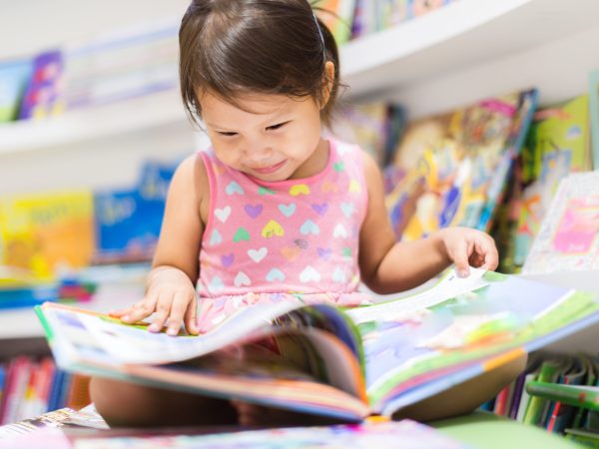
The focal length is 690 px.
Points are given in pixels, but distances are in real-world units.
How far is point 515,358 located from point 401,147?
0.73m

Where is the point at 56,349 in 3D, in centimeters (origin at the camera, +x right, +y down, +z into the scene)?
(-17, 9, 49)

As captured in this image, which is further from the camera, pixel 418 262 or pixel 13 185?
pixel 13 185

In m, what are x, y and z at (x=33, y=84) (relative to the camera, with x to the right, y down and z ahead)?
(-0.66, -0.35, 1.73)

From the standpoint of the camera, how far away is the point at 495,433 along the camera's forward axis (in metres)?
0.53

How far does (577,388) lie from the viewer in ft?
2.22

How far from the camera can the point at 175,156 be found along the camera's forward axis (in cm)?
176

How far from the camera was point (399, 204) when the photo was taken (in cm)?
116

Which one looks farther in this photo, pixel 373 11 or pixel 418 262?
pixel 373 11

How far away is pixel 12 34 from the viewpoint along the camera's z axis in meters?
1.93

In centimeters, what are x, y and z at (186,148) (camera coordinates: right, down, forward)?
(-29, -19, 175)

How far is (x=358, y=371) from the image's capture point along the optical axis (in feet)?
1.72

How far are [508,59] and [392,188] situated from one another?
0.93 feet

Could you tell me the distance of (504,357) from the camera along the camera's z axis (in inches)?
20.5

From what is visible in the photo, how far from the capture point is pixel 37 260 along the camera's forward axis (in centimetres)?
172

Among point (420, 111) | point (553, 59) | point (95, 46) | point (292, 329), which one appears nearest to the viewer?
point (292, 329)

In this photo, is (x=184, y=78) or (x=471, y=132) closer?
(x=184, y=78)

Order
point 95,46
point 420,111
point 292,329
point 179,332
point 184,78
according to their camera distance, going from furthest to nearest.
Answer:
point 95,46 → point 420,111 → point 184,78 → point 179,332 → point 292,329

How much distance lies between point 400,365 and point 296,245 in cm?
37

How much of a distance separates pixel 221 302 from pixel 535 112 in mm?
563

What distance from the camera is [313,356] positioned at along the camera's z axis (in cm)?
57

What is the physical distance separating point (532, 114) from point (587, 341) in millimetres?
353

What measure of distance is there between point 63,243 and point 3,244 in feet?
0.49
